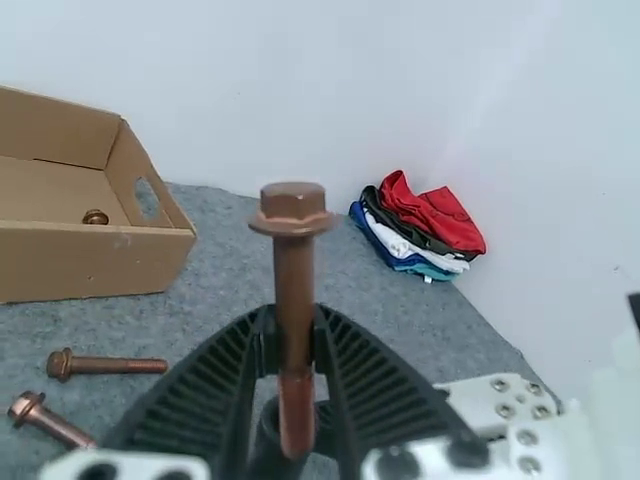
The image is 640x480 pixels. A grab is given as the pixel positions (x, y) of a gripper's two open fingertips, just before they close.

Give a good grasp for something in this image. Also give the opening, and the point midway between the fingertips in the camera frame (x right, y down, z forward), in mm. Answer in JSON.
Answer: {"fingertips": [[109, 350], [110, 389]], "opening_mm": 32, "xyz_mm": [-139, 86, 302]}

